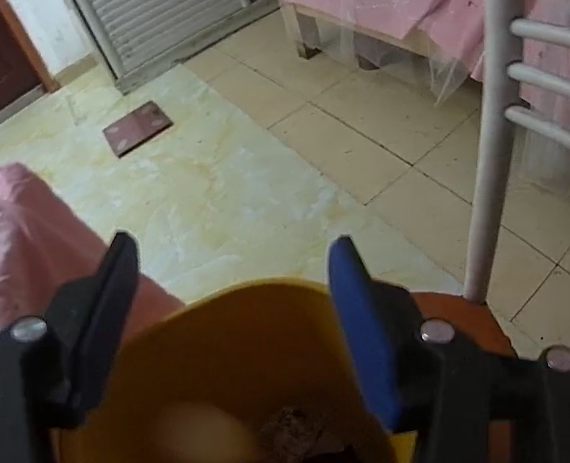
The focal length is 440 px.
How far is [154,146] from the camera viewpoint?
63.54 inches

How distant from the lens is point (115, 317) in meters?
0.094

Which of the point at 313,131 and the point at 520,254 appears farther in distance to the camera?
the point at 313,131

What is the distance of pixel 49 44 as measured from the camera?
212.4cm

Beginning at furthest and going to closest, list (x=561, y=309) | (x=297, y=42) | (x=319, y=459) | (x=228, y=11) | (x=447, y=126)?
(x=228, y=11) > (x=297, y=42) > (x=447, y=126) > (x=561, y=309) > (x=319, y=459)

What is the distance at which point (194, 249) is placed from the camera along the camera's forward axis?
1.246m

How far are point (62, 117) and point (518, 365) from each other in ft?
7.644

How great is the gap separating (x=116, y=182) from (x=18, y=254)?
138.3cm

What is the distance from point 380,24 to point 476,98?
405 mm

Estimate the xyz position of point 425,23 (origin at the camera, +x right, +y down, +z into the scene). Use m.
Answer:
(0.394, -0.538, 1.058)

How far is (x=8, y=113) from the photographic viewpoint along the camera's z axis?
7.249ft

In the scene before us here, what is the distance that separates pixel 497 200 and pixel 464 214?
0.741 m

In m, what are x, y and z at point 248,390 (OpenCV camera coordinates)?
(-0.030, 0.150, 0.395)

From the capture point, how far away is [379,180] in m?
1.226

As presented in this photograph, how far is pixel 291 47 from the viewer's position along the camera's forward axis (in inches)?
71.07

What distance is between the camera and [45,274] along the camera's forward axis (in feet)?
0.843

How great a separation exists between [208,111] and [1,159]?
1182mm

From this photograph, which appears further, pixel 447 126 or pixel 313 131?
pixel 313 131

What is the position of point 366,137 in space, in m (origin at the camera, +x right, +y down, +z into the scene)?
(0.256, -0.285, 1.345)

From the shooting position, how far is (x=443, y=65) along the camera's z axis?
3.507ft

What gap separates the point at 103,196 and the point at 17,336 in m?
1.555

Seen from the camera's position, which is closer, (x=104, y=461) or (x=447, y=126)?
(x=104, y=461)

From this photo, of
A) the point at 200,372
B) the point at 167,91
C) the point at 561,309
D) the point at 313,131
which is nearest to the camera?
the point at 200,372
